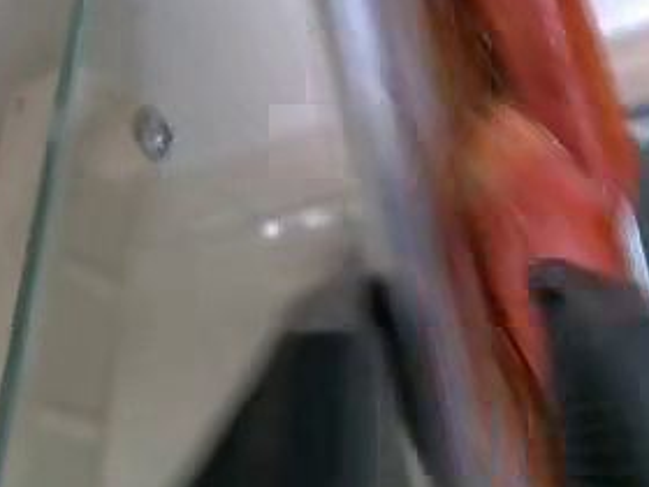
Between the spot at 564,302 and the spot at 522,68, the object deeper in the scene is the spot at 522,68.
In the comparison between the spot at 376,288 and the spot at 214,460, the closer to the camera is the spot at 214,460.
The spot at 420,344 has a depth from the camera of 9.1 centimetres.
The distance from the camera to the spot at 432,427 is 9.0 centimetres.
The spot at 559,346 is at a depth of 7.6 centimetres.
